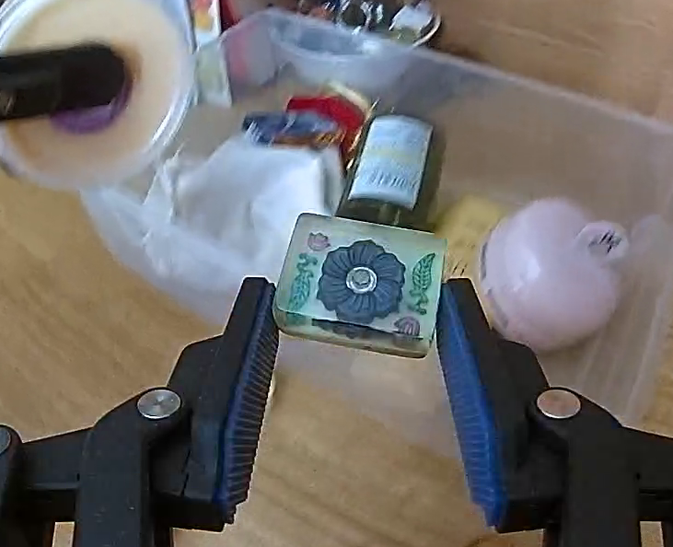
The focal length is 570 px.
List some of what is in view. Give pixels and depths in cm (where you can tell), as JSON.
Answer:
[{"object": "dark green bottle", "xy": [394, 172], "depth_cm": 23.0}, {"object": "clear plastic bin", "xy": [666, 191]}, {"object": "pink round case", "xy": [546, 283], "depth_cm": 20.4}]

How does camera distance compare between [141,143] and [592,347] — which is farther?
[592,347]

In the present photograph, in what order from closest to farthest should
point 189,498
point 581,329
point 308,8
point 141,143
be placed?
point 189,498 < point 141,143 < point 581,329 < point 308,8

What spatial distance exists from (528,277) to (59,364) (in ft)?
0.694

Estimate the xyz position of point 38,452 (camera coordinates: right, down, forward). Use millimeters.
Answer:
(-44, 29, 74)

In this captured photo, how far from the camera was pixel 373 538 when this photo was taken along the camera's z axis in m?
0.198

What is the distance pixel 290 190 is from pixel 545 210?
110 mm

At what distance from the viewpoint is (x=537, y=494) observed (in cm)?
6.8

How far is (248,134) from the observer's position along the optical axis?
0.860ft

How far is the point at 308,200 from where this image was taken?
0.246m

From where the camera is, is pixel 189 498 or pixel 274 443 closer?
pixel 189 498

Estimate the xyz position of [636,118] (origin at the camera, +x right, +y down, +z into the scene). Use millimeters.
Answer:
(135, -65, 223)

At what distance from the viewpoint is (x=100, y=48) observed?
0.132 metres

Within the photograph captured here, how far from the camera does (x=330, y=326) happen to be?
0.116m

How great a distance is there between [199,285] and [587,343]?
0.170 m

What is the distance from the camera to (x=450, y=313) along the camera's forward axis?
10.8cm

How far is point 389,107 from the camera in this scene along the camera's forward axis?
305 mm

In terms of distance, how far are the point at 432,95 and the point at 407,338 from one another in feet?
0.660
